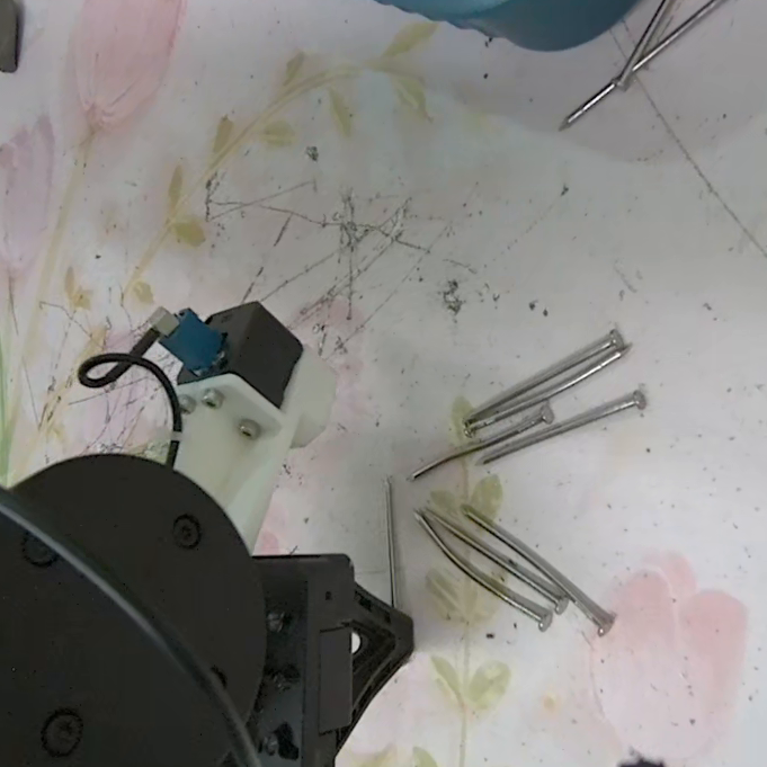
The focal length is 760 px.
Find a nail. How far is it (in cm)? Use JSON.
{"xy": [626, 404], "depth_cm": 27.3}
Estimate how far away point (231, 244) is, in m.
0.399
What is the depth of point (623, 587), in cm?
27.1
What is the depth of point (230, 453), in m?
0.256
